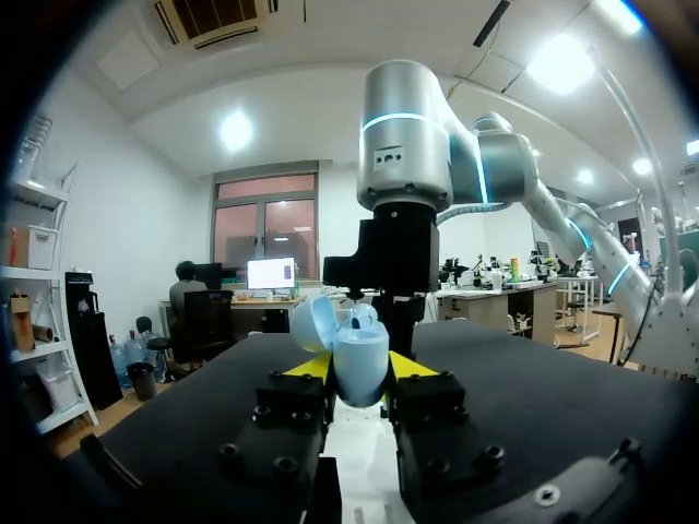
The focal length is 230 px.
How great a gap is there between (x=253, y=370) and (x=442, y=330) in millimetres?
482

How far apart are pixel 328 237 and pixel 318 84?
177.5 cm

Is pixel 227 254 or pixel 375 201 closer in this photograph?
pixel 375 201

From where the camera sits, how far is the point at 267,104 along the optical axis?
1.603 metres

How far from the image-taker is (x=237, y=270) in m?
2.741

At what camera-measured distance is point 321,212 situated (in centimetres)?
281.7

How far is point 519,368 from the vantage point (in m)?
0.269

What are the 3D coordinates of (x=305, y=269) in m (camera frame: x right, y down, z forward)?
(-0.691, 0.027, 2.858)

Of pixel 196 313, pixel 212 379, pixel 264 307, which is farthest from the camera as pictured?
pixel 264 307

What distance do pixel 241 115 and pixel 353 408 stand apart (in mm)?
2461

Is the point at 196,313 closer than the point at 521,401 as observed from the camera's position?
No

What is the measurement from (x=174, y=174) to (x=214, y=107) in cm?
121.3

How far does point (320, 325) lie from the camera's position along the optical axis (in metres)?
0.105

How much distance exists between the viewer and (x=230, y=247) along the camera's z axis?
9.307 ft

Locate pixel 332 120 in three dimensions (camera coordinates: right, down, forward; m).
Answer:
(-0.280, -1.503, 2.005)

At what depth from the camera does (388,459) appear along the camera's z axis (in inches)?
5.48

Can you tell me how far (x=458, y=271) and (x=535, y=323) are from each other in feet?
2.695

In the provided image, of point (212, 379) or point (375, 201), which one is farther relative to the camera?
point (212, 379)

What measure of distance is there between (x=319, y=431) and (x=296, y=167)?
3204 millimetres

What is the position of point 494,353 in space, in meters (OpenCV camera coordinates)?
(0.253, 0.162, 0.357)

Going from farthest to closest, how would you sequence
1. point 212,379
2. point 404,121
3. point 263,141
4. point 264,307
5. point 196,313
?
1. point 263,141
2. point 264,307
3. point 196,313
4. point 212,379
5. point 404,121

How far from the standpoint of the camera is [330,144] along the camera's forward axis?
245.7 cm

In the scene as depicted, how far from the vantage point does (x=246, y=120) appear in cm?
176.0
